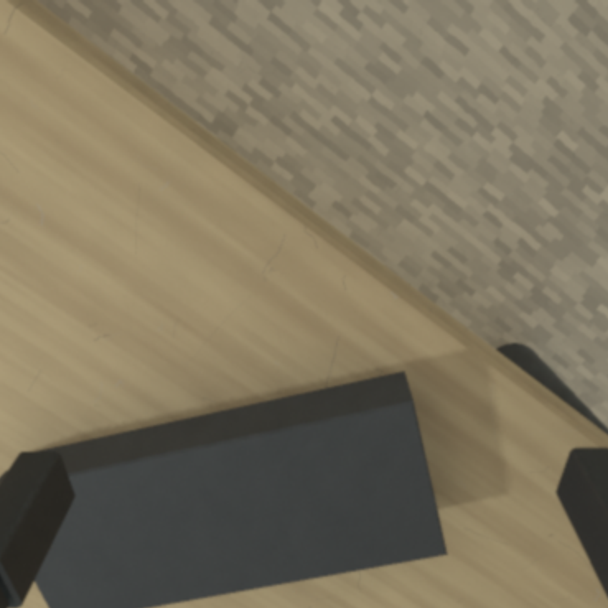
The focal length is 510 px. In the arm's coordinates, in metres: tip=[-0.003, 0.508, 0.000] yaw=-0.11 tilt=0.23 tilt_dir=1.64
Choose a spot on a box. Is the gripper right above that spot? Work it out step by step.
Box: pixel (243, 501)
Going straight down, the gripper lands at: (325, 332)
Gap right in the image ≈ -0.026 m
Gap up in the image ≈ -0.052 m
Image right, in the arm's axes = (cos(yaw), sin(yaw)) = (cos(-0.11), sin(-0.11)) = (0.994, -0.110)
Image up, in the arm's axes = (-sin(yaw), cos(yaw)) = (0.110, 0.994)
Move = gap right × image right + gap up × image up = -0.026 × (0.994, -0.110) + (-0.052) × (0.110, 0.994) = (-0.032, -0.049) m
New position = tip + move = (-0.003, 0.508) + (-0.032, -0.049) = (-0.035, 0.459) m
Distance to move = √((-0.032)² + (-0.049)²) = 0.059 m
Lined up (within 0.02 m)? 0.059 ≥ 0.02, so no
